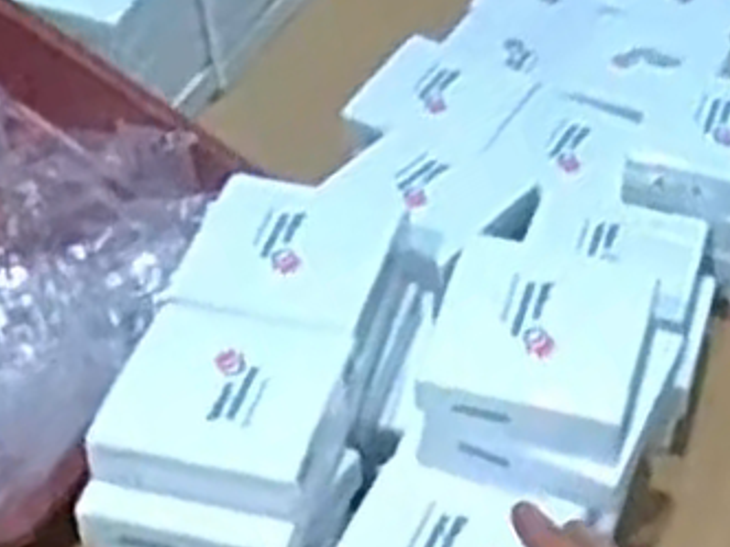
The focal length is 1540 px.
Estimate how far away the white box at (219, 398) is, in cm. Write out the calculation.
Edge pixels: (104, 398), (346, 445)
True span ≈ 9.9 cm
Span in pixels = √((346 − 104)² + (445 − 398)²) = 247 px
Depth = focal length × true span ÷ span in pixels = 1540 × 9.9 ÷ 247 = 61.7 cm
